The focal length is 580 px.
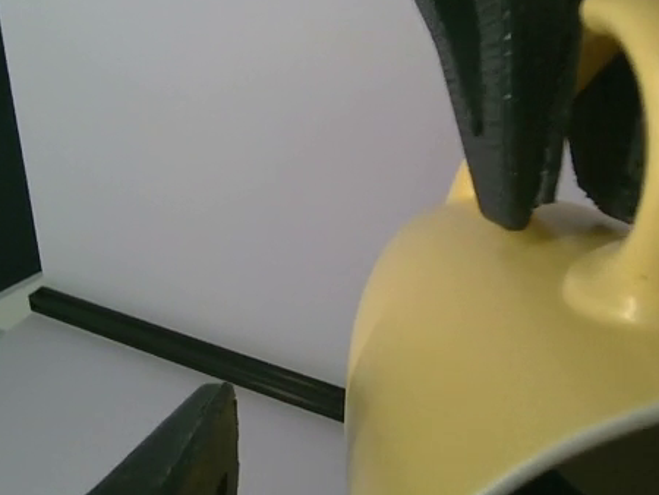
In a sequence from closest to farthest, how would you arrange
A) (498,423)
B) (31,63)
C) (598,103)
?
(498,423) < (598,103) < (31,63)

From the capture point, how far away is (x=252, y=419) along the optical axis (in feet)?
2.278

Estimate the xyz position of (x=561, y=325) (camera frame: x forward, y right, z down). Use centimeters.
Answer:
(7.1, 2.9, 1.0)

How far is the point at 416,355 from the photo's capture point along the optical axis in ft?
0.269

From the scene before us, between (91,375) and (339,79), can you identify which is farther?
(91,375)

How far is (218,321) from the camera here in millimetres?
726

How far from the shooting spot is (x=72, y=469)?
60.9 cm

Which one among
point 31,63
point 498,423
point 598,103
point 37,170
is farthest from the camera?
point 37,170

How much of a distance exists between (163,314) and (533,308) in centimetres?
72.6

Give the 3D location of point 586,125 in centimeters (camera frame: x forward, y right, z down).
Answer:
(10.0, 4.5, -2.2)

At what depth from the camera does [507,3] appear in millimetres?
69

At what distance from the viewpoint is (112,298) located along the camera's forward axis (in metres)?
0.776

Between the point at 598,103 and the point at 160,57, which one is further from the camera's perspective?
the point at 160,57

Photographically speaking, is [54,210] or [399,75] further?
[54,210]

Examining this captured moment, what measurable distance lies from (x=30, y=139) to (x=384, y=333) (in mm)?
727

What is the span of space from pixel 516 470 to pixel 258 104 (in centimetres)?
54.4

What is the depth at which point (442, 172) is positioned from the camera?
1.761 feet

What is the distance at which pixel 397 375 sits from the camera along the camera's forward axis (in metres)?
0.082

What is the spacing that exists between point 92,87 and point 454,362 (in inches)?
25.56

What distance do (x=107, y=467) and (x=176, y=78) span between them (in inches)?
16.41

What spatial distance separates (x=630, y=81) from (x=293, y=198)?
527 millimetres

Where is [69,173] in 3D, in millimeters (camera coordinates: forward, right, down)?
(699, -322, -92)

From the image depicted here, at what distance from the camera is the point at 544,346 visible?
6.9 centimetres
